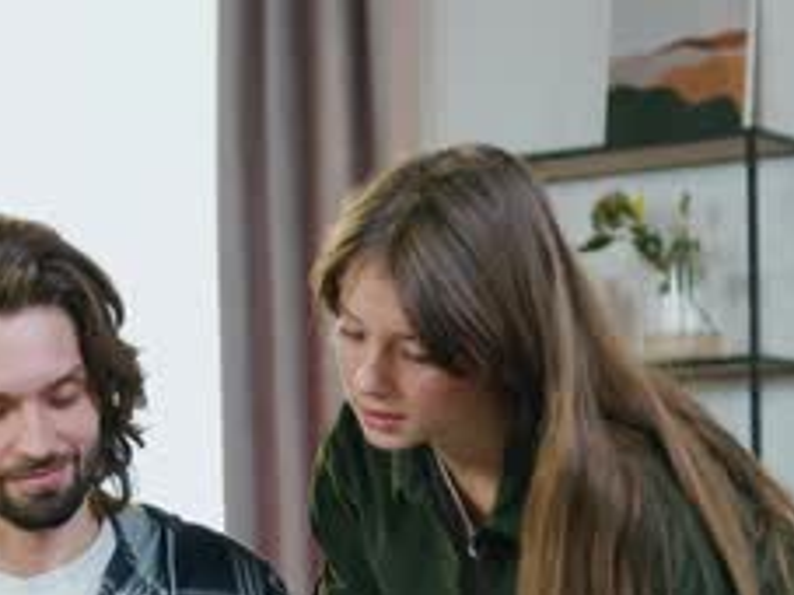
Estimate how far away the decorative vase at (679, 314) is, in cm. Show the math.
Opposite edges: (676, 269), (676, 359)
True span: about 15.7 cm
Span in the image = 359 - 269 = 90 px
Focal length: about 2730 px
Distance from the camera = focal length * true span / span in the image = 2730 * 15.7 / 90 = 476.2 cm
